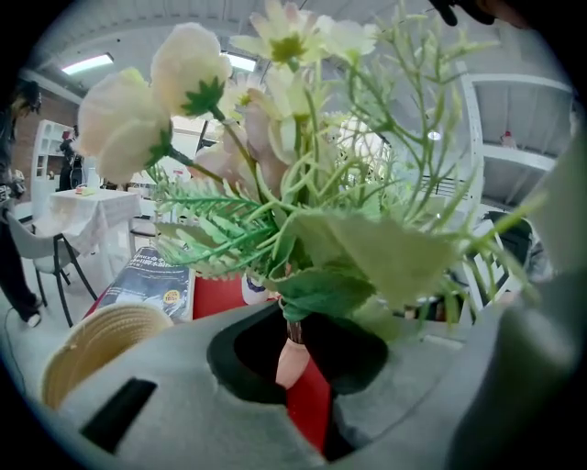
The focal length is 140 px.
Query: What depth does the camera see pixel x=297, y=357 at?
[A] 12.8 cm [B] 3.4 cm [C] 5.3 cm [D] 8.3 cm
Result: A
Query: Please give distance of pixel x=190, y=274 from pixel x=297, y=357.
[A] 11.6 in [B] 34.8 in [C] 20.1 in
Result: A
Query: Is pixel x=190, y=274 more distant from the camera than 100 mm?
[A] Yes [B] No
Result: A
